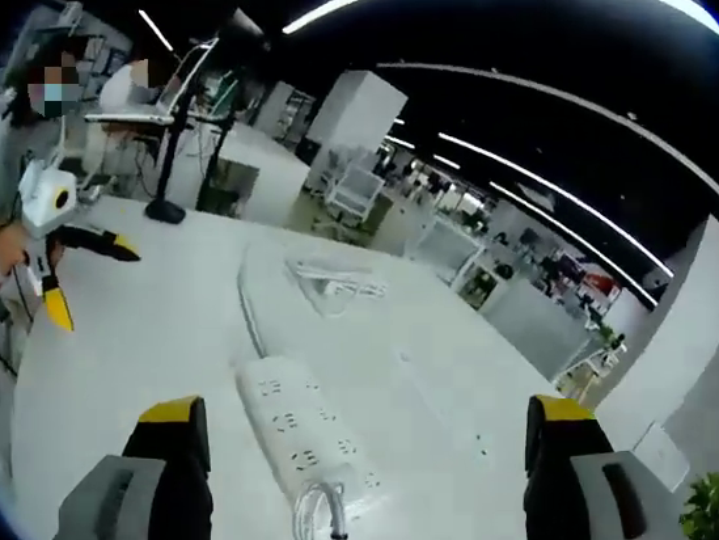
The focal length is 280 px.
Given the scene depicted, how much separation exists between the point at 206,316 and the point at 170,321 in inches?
2.22

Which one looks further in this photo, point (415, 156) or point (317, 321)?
point (415, 156)

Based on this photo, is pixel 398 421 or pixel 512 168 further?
pixel 512 168

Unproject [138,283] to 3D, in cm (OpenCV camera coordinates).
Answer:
(-33.0, 1.6, 31.7)

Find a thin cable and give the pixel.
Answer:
[253, 327]

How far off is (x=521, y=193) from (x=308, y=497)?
16.722ft

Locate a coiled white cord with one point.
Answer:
(320, 520)

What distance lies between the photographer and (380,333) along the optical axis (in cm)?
53.6

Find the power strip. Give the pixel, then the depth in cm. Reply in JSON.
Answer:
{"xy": [301, 430], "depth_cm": 24.0}

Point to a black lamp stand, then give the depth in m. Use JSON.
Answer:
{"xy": [170, 165], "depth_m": 0.758}

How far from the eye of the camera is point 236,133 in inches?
88.36

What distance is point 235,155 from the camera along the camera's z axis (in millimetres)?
1767

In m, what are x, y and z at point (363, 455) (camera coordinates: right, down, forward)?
(0.003, 0.196, 0.248)

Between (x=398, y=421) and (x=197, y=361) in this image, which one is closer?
(x=197, y=361)

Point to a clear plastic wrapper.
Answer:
[333, 283]

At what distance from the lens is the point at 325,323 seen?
0.48 m

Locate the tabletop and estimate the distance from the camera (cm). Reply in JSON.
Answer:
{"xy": [148, 337], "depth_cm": 26.2}

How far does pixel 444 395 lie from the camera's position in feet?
1.47

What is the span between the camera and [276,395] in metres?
0.27

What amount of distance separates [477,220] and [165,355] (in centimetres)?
491.2

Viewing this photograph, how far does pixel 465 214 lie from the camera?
452.0 cm

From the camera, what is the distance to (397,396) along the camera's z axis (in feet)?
1.30

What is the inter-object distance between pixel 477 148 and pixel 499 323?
4.28 metres
